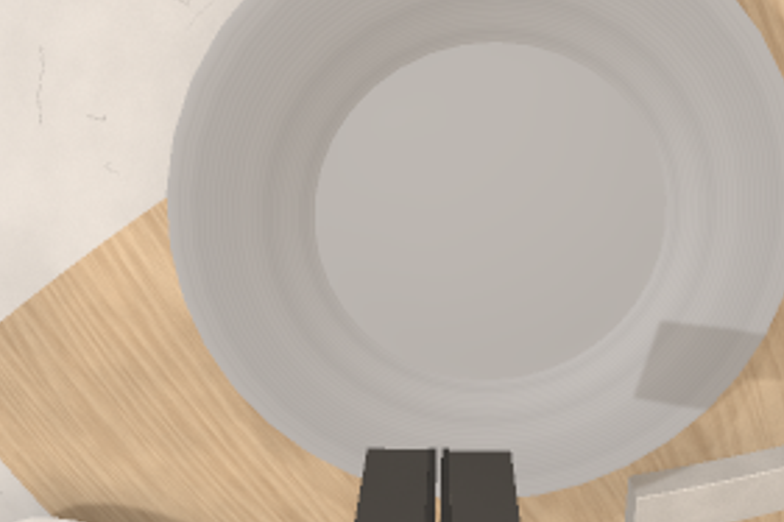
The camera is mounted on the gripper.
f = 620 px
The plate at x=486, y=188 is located 3.2 inches from the end effector's fingertips.
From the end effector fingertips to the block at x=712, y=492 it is 5.1 inches.
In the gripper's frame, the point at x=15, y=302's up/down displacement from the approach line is 0.3 inches up.
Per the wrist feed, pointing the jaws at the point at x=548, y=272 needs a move up.
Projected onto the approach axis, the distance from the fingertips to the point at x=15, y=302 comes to 2.6 inches.
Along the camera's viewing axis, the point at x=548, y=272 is 6.8 inches out.
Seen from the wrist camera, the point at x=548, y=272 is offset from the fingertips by 1.2 inches right.
